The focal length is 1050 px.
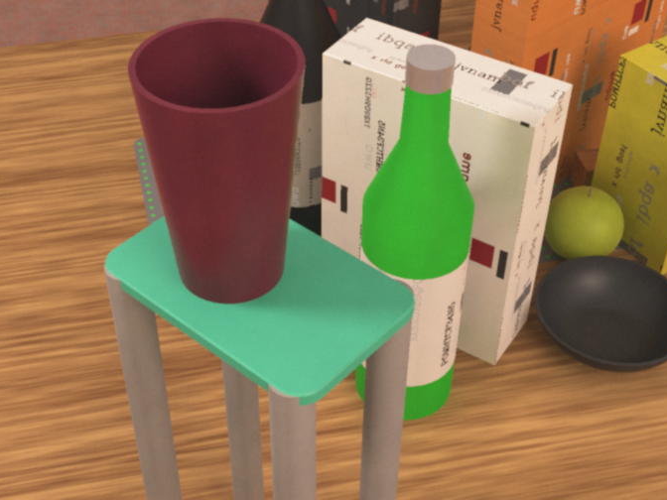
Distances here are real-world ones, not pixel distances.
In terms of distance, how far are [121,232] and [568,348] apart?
41.9cm

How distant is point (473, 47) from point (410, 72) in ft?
0.938

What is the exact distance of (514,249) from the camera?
76.7 centimetres

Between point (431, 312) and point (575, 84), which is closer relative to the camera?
point (431, 312)

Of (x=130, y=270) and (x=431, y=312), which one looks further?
(x=431, y=312)

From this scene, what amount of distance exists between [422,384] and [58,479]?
0.279 metres

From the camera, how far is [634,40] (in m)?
0.985

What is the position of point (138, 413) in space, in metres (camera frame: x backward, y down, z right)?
(-0.568, 0.089, -0.106)

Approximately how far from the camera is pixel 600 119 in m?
1.022

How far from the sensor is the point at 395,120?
758mm

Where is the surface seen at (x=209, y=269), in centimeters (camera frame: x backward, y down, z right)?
(-47.0, 0.9, -5.6)

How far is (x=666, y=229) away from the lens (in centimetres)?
90.2

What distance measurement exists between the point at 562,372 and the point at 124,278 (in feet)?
1.506

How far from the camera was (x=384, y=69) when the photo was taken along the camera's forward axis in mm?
743

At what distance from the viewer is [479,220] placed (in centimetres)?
76.8

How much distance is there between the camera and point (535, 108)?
70.8 centimetres

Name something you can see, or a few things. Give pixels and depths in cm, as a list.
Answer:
- cup [222,150]: 41.6 cm
- bowl [613,313]: 89.3 cm
- bottle [423,227]: 68.3 cm

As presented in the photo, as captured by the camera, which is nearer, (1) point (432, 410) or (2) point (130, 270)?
(2) point (130, 270)
